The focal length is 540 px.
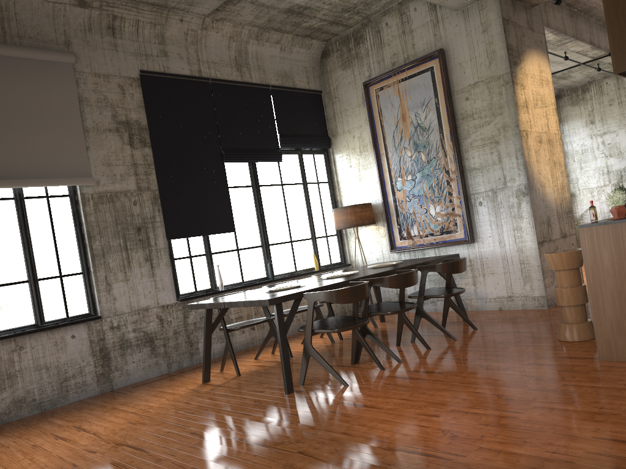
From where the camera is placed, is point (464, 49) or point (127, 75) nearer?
point (127, 75)

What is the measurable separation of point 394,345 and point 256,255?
313 centimetres

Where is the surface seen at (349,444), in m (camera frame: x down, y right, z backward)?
(1.40, 0.26, -3.93)

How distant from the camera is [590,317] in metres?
6.86

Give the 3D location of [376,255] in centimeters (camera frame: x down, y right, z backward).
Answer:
(7, 119, -1012)

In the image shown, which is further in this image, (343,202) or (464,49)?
(343,202)

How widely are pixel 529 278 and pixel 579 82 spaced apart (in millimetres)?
12184

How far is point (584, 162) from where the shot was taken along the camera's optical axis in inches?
700

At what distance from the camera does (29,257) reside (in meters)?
6.70

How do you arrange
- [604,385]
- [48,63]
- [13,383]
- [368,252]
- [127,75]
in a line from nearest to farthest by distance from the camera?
1. [604,385]
2. [13,383]
3. [48,63]
4. [127,75]
5. [368,252]

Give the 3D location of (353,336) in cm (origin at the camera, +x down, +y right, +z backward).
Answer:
(99, 47, -630)

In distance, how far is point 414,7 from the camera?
8.89m

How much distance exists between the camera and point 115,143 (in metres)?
7.55

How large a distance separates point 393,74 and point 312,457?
284 inches

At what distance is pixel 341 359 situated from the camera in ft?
22.3

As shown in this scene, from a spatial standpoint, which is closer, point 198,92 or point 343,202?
point 198,92

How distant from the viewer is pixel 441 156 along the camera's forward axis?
881 cm

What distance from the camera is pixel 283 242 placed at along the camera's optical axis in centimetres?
960

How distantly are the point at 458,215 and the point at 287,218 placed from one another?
297 cm

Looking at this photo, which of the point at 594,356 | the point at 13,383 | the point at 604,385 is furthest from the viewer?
the point at 13,383

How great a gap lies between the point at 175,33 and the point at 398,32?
368cm

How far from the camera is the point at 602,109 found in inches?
677

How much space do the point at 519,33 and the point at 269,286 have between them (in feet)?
17.7
